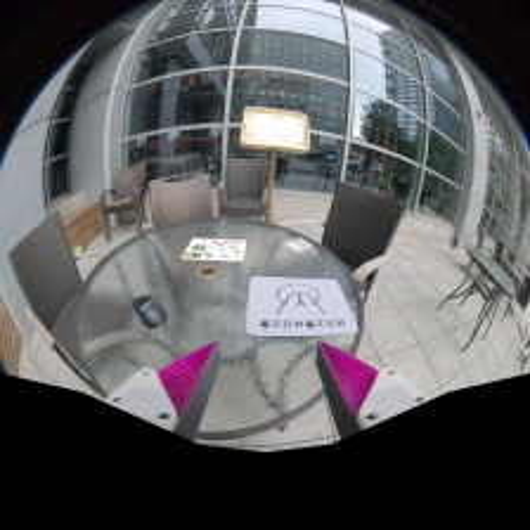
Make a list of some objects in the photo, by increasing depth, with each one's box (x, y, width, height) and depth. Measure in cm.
1. small outdoor table: [78, 218, 286, 222], 33.1 cm
2. black computer mouse: [132, 296, 36, 33], 41.2 cm
3. white paper: [246, 277, 111, 59], 50.8 cm
4. white paper: [182, 239, 64, 21], 71.9 cm
5. white paper: [286, 239, 29, 14], 80.7 cm
6. lighted sign stand: [239, 106, 71, 116], 109.3 cm
7. brown wicker chair: [322, 182, 83, 118], 121.9 cm
8. brown wicker chair: [149, 173, 64, 54], 141.5 cm
9. brown wicker chair: [99, 163, 48, 78], 244.2 cm
10. brown wicker chair: [218, 159, 49, 59], 255.3 cm

